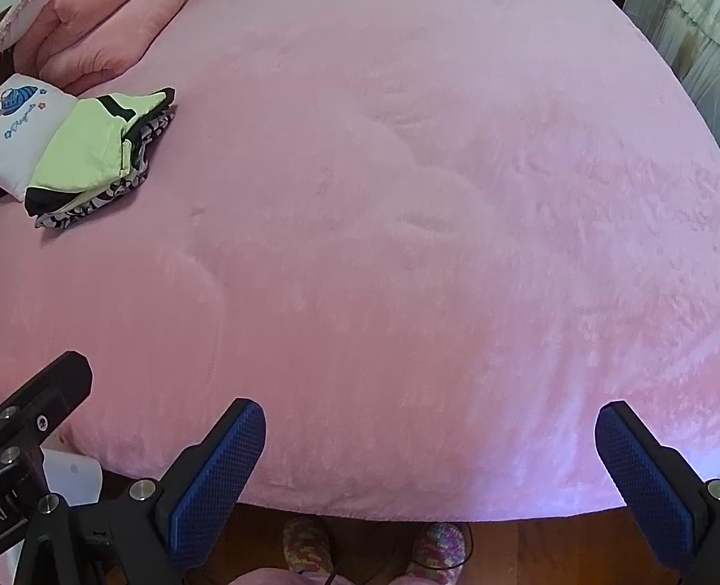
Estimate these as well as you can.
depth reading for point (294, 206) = 53.5 centimeters
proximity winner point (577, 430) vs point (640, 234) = point (577, 430)
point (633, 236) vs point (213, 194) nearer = point (633, 236)
